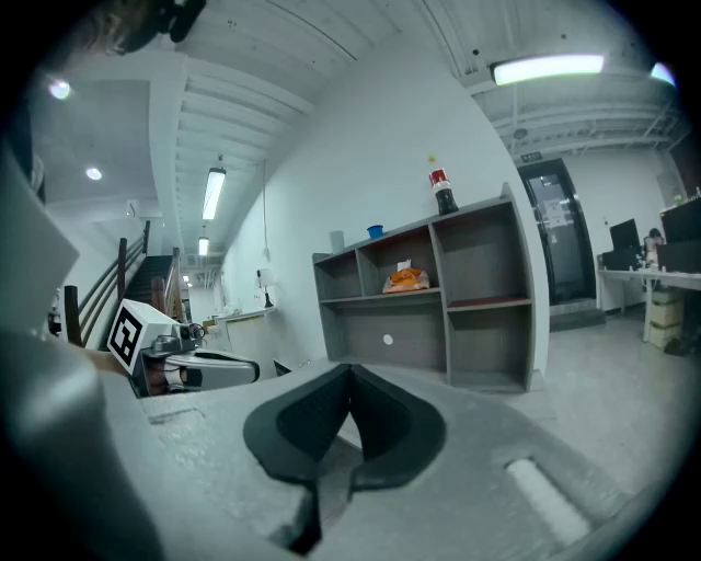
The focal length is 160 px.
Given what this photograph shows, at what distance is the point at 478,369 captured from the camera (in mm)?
482

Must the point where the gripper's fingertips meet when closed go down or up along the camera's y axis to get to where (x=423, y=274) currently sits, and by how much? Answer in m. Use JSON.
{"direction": "up", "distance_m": 0.076}

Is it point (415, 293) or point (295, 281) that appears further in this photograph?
point (295, 281)

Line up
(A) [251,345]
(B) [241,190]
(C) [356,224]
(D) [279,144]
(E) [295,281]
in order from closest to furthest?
(C) [356,224], (A) [251,345], (E) [295,281], (D) [279,144], (B) [241,190]

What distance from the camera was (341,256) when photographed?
78.7cm

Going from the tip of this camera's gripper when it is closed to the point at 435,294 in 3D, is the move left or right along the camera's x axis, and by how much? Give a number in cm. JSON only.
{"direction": "right", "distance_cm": 32.5}

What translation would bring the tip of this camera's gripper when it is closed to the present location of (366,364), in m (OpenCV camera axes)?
(0.079, 0.370, 0.676)

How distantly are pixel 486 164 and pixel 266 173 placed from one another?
2.161 metres

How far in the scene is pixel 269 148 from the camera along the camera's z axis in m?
1.599

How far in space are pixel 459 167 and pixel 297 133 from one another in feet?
4.983

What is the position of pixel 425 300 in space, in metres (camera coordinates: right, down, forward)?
(0.290, 0.079, 0.619)

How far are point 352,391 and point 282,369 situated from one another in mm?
1953

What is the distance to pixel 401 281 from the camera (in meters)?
0.586

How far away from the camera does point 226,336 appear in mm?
958

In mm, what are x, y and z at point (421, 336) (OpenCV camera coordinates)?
(286, 233, 637)

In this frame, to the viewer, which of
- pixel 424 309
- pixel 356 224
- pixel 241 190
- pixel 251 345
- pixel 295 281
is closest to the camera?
pixel 424 309

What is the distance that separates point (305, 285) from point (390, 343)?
742 millimetres

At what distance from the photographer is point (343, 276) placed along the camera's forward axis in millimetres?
910

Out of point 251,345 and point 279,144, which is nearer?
point 251,345

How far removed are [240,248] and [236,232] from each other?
0.541 metres

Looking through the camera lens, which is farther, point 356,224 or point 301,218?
point 301,218

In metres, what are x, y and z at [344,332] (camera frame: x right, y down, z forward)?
(-0.045, 0.300, 0.933)

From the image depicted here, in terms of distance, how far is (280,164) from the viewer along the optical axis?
1.417 metres

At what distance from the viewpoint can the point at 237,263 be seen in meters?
2.672

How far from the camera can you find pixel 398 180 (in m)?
0.659

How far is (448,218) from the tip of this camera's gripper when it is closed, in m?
0.509

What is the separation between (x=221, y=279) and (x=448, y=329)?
4.969 metres
